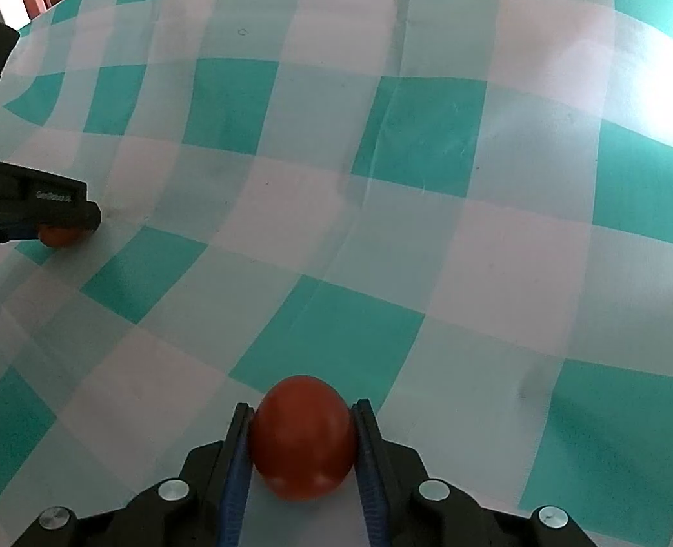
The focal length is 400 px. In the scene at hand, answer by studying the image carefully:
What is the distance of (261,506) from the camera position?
0.106 meters

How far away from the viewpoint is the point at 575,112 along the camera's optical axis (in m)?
0.144

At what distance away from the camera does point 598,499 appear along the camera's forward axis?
0.091 metres

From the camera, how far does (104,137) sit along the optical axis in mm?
241

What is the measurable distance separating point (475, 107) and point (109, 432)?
0.676 feet

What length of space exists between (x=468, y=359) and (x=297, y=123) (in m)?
0.140

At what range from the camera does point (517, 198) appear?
0.156m

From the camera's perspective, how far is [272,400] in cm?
10.2

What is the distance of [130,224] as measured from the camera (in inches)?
8.47

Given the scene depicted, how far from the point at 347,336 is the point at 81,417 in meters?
0.114

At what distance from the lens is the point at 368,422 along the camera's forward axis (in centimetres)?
10.0

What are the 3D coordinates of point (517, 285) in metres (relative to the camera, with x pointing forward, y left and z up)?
(0.145, -0.071, -0.003)

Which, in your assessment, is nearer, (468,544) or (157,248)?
(468,544)

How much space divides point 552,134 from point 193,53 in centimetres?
20.5

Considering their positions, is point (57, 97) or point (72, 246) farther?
point (57, 97)

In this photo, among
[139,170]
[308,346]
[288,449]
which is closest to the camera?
[288,449]

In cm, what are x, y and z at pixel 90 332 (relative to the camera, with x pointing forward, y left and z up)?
(16.2, 11.6, -2.5)

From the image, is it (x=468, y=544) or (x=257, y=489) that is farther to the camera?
(x=257, y=489)

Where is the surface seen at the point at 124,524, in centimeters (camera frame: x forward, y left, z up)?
(5.4, 3.8, -4.5)

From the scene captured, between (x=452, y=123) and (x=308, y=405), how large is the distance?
0.139m

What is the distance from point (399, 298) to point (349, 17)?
0.148 m

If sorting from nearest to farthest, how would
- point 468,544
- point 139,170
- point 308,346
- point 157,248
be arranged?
point 468,544
point 308,346
point 157,248
point 139,170

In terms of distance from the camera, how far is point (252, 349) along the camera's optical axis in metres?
0.148
